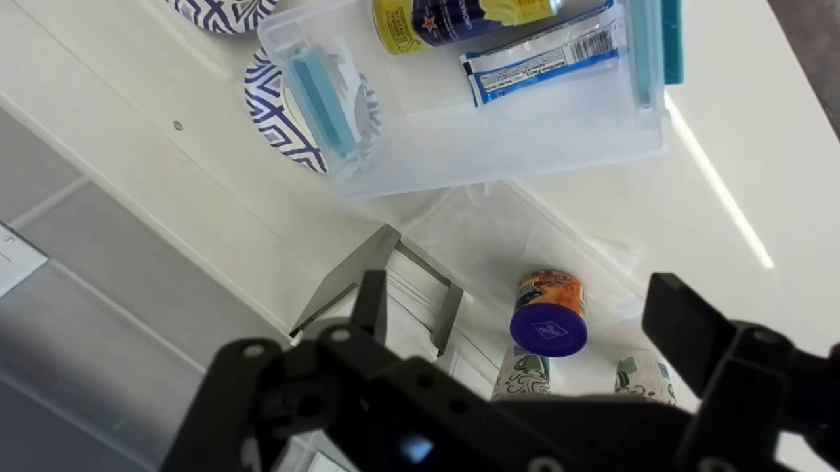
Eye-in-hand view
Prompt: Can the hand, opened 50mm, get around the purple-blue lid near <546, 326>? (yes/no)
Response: no

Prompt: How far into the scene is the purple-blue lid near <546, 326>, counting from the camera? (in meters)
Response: about 0.548m

